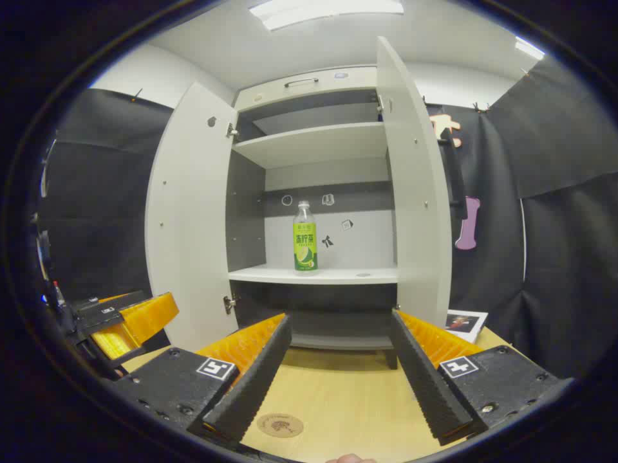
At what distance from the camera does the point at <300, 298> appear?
78.9 cm
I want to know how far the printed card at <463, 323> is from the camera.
39.3 cm
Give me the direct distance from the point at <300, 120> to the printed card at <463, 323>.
92.7 cm
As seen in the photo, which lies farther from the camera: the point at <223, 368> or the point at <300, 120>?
The point at <300, 120>
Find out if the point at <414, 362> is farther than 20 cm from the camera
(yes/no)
No
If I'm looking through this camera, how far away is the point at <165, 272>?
33.5 cm
